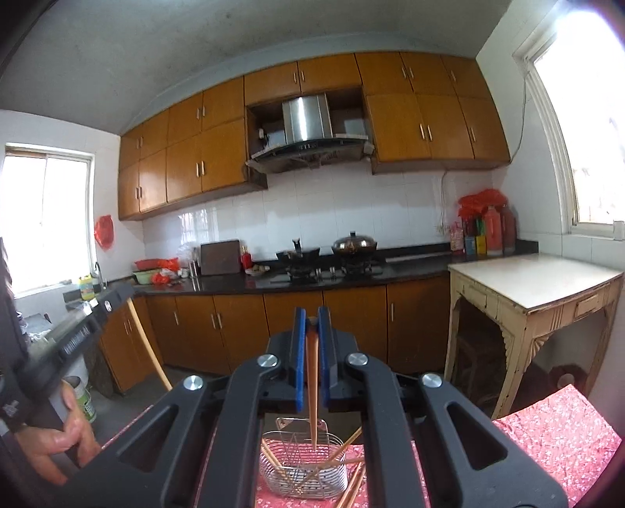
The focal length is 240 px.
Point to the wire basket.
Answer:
[302,474]

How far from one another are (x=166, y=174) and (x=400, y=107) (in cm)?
190.7

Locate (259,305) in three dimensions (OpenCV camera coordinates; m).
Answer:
(-0.326, 0.314, 1.448)

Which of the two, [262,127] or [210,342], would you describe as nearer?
[210,342]

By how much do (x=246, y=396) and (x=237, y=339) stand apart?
63.73 inches

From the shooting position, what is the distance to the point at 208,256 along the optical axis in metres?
2.019

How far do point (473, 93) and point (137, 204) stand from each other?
3043 millimetres

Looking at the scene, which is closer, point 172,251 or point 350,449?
point 350,449

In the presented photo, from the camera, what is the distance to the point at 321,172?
6.054 feet

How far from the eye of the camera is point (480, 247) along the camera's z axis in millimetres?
1462

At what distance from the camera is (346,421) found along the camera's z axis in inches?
42.88

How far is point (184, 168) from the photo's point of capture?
65.23 inches

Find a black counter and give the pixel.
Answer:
[409,266]

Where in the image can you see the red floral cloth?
(554, 433)

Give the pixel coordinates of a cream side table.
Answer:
(539, 281)

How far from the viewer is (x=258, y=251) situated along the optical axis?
200.3 centimetres

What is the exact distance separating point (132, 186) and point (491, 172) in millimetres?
3305

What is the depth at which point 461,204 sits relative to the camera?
1.621 metres

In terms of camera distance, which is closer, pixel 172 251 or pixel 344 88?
pixel 344 88

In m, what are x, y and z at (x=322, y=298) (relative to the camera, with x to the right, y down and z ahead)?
(0.060, 0.252, 1.379)

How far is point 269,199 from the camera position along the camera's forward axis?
6.381 feet
